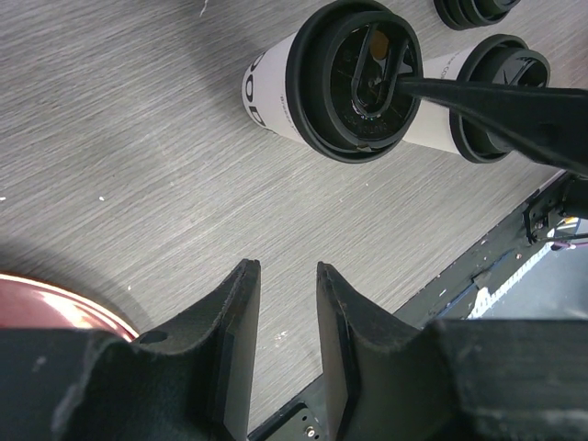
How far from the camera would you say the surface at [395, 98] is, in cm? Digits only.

20

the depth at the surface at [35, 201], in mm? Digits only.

235

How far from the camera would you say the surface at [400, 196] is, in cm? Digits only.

40

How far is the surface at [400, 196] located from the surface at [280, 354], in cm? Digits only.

21

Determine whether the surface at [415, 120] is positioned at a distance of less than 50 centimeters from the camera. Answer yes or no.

Yes

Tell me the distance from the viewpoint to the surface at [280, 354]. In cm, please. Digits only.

37

